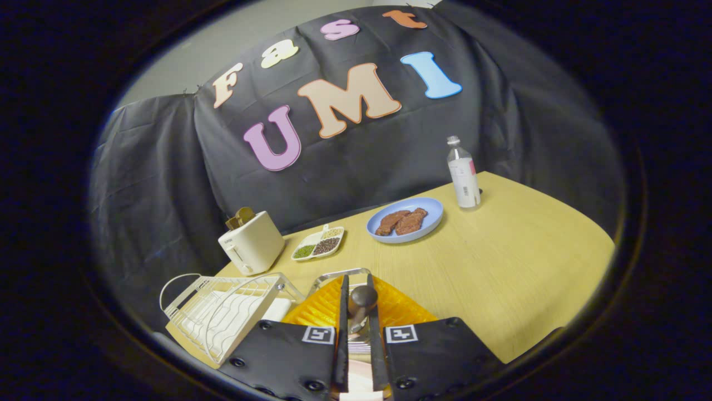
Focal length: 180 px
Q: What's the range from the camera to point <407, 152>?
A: About 664 millimeters.
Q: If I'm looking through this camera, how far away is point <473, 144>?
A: About 577 millimeters.
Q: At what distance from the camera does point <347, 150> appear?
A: About 700 millimeters.
